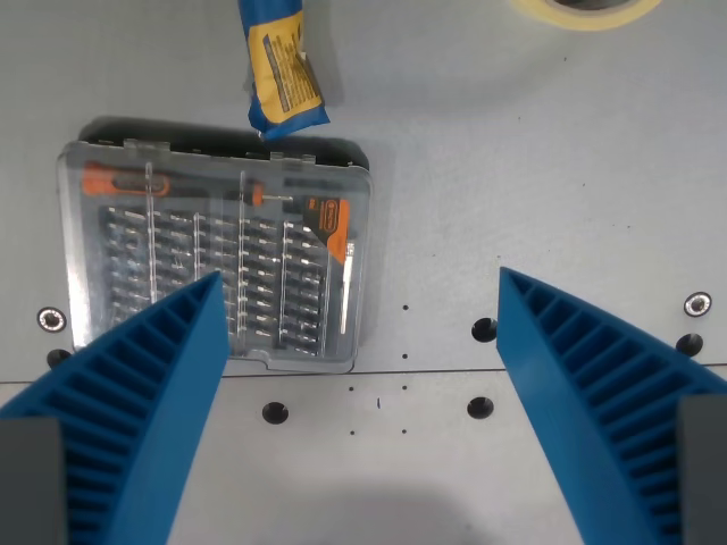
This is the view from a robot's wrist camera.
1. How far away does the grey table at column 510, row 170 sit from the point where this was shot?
40.1 cm.
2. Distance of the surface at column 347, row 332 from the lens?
41.9 cm.
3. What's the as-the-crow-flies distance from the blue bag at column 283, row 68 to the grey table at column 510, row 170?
14.4 cm.
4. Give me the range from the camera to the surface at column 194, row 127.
38.8 cm.
